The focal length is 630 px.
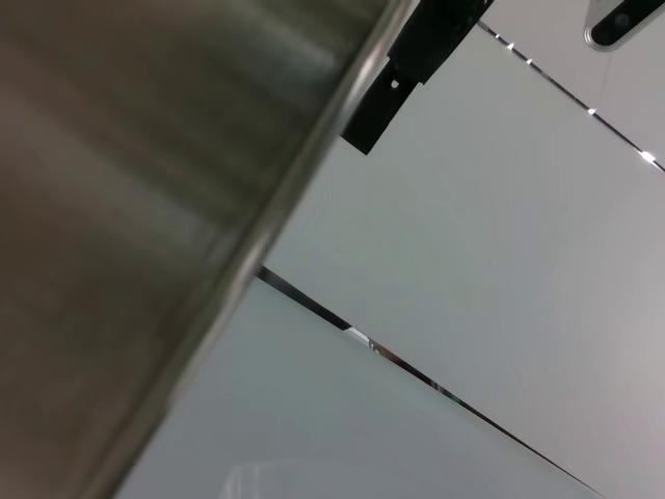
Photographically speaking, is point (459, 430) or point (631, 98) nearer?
point (631, 98)

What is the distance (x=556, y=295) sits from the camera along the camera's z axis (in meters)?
0.80

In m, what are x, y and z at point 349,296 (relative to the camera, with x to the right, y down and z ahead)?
(0.014, 0.062, 0.855)

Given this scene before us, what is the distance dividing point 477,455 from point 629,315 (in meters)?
0.26

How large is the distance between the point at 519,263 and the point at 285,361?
0.32 meters

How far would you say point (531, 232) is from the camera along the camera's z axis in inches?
30.36

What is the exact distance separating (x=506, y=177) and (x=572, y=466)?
44.2 cm

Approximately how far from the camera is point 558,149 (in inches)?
28.50

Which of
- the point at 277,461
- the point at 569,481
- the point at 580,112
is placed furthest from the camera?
the point at 569,481

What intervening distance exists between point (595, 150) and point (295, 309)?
0.42 m

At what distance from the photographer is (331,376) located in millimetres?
779

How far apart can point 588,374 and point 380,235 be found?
33.5 centimetres

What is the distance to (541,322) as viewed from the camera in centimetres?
82.0

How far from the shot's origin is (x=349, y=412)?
0.75m

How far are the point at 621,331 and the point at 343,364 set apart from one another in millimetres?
357

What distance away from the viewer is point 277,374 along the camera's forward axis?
0.72m

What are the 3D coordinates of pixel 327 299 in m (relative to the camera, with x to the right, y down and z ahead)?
(-0.016, 0.067, 0.863)

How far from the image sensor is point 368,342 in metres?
0.88

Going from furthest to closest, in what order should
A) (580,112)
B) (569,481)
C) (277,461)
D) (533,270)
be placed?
(569,481) → (533,270) → (580,112) → (277,461)

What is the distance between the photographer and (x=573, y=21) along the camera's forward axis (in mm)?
667

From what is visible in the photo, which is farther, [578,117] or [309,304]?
[309,304]

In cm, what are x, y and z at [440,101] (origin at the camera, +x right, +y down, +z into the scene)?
(11.6, -17.2, 72.5)

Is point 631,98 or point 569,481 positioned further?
point 569,481
